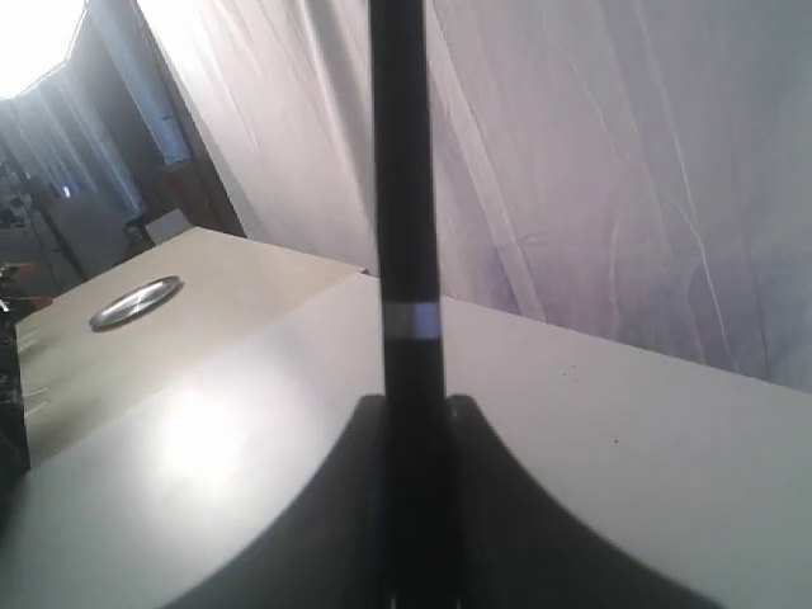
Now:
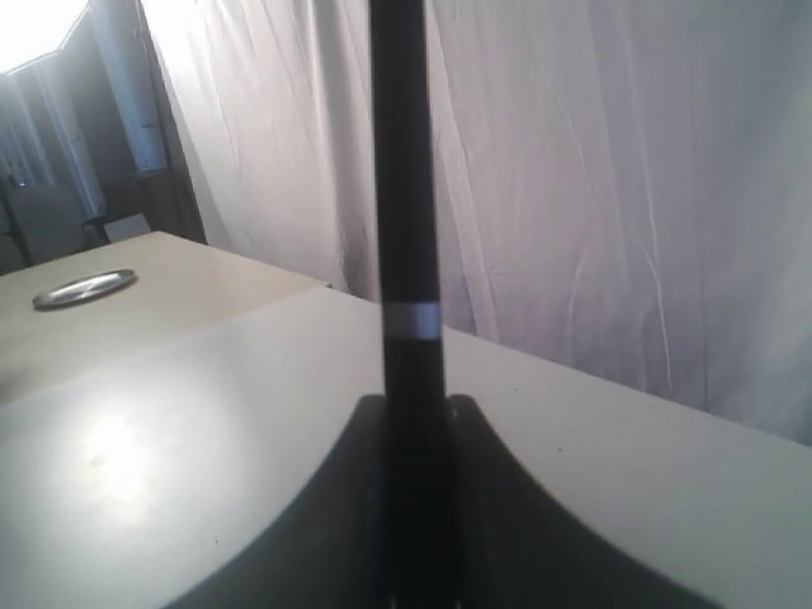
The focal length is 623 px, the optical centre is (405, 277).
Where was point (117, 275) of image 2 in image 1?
[162, 284]
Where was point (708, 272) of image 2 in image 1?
[752, 228]
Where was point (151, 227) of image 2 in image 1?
[190, 223]
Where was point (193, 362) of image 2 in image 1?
[245, 372]
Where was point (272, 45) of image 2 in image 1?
[266, 29]
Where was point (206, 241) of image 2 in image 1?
[243, 232]
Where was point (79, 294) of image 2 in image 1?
[131, 309]
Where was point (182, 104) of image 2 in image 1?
[193, 97]
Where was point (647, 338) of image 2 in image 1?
[695, 298]
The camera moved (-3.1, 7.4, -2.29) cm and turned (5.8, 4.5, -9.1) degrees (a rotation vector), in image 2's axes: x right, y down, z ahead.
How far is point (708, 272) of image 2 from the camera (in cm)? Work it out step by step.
Match in image 1: (752, 228)
Lens distortion: small
Corrected for the turn = (752, 228) rotated by (-5.8, -4.5, 9.1) degrees = (689, 341)
Disparity in y = 341 − 272 = 69 px
Pixels from centre = 341 − 277 = 64 px
Depth = (focal length × move down − pixels from centre × move ahead) ÷ disparity = (623 × 7.4 − 64 × (-2.29)) ÷ 69 = (4610.2 − (-146.56)) ÷ 69 = 4756.76 ÷ 69 = 68.9 cm
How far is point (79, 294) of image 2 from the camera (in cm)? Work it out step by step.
Match in image 1: (131, 309)
Lens distortion: small
Corrected for the turn = (131, 309) rotated by (-5.8, -4.5, 9.1) degrees = (62, 325)
Disparity in y = 325 − 294 = 31 px
Pixels from centre = 325 − 277 = 48 px
Depth = (focal length × move down − pixels from centre × move ahead) ÷ disparity = (623 × 7.4 − 48 × (-2.29)) ÷ 31 = (4610.2 − (-109.92)) ÷ 31 = 4720.12 ÷ 31 = 152.3 cm
